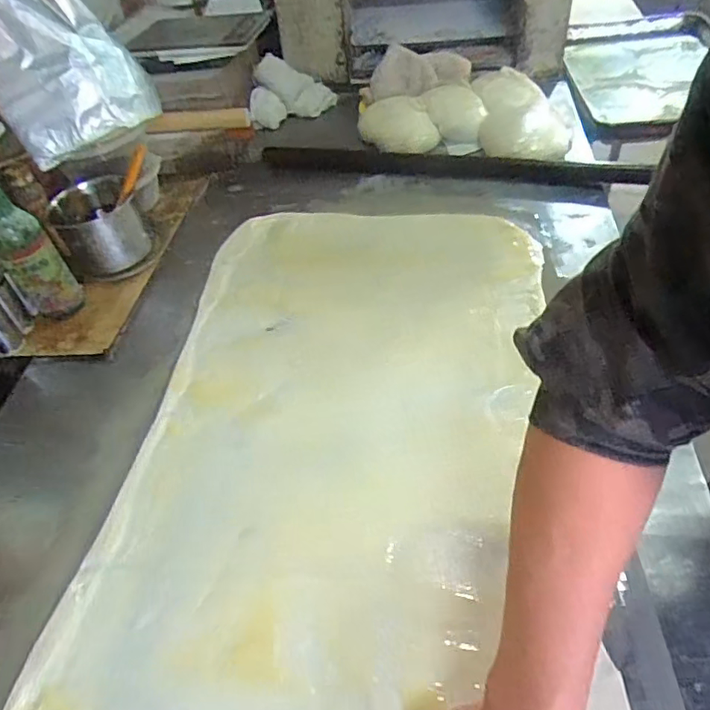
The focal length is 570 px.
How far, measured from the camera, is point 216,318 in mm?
781

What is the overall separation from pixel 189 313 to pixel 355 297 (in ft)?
0.84

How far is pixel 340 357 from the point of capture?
717 millimetres

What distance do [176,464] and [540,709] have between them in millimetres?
423

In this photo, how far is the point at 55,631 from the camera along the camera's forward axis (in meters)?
0.50

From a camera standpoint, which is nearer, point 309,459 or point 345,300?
point 309,459

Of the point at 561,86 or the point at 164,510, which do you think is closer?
the point at 164,510

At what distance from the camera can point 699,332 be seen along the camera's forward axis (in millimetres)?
263

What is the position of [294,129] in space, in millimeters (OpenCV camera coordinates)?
(-128, -477, 1201)

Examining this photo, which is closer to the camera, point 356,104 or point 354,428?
point 354,428

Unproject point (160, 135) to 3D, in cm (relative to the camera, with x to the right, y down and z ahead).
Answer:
(-32.6, -36.8, 95.3)

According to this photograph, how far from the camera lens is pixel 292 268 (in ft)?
2.73

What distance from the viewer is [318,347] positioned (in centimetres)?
73.0

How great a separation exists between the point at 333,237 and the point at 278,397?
30.7cm

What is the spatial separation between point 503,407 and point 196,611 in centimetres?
37.5

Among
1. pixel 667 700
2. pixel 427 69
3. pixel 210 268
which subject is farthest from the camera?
pixel 427 69

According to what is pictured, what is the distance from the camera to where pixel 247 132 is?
1031 mm

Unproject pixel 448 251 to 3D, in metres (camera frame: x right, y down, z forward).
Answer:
(0.136, -0.150, 0.824)

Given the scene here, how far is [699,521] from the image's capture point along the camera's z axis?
53.0cm

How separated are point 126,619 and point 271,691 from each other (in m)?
0.15

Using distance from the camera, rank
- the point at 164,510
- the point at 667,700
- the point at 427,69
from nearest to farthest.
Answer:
the point at 667,700 < the point at 164,510 < the point at 427,69

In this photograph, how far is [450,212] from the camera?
91.6 cm

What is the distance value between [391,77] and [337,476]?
2.713 feet
